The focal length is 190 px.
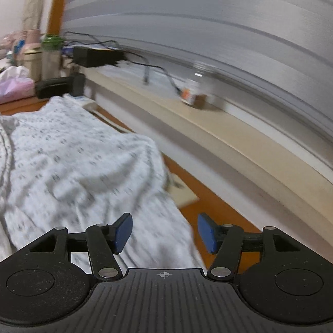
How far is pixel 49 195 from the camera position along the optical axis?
222 mm

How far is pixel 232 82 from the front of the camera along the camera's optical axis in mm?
318

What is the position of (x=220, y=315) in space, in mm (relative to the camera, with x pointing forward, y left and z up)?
(36, -14, -37)

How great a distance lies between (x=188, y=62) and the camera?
1.186ft

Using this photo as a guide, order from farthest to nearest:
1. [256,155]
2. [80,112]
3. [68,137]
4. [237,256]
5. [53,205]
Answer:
[80,112] > [68,137] > [256,155] > [53,205] > [237,256]

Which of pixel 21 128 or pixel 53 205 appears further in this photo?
pixel 21 128

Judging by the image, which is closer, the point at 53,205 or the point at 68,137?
the point at 53,205

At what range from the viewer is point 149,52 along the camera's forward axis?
0.426 metres

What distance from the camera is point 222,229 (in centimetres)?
9.9

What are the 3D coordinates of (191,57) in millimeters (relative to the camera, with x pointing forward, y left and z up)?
(358, -52, 229)

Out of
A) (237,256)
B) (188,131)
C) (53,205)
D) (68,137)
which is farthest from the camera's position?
(68,137)

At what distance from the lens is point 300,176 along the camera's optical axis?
0.796 ft

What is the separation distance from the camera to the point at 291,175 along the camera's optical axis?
236 millimetres

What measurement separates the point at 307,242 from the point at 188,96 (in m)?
0.328

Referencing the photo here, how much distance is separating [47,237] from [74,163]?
0.234 meters

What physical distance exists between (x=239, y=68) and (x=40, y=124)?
1.416ft

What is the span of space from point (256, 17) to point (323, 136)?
235mm

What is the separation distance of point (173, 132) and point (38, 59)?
711 millimetres

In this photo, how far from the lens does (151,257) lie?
0.683ft

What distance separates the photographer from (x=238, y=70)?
0.995ft

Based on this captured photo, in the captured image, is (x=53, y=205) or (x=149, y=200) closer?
(x=53, y=205)

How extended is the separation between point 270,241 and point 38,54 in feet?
3.015

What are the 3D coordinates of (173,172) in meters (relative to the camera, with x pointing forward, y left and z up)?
(0.360, -0.013, -0.011)
